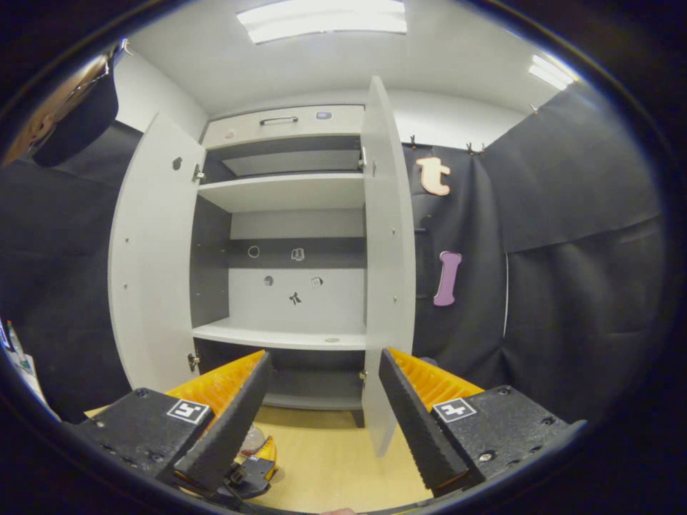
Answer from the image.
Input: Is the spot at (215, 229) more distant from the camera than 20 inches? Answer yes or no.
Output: Yes.
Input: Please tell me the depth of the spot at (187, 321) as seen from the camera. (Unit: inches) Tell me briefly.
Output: Roughly 19.3 inches from the viewpoint.
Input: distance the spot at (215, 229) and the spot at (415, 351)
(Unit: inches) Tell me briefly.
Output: About 43.0 inches.
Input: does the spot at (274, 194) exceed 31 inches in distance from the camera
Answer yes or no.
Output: No.
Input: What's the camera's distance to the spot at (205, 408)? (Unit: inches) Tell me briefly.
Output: 2.4 inches, roughly.
